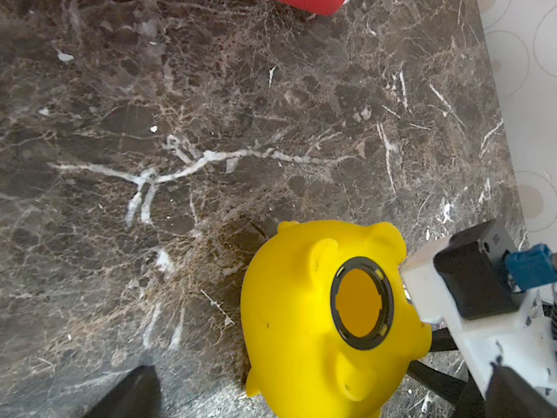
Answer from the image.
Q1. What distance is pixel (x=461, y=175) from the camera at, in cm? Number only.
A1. 44.3

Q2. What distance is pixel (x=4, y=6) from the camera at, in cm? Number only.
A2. 20.0

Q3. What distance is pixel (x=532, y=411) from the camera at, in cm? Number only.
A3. 7.4

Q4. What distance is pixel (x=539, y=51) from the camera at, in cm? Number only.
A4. 50.6

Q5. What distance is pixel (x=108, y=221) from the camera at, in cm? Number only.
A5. 22.4

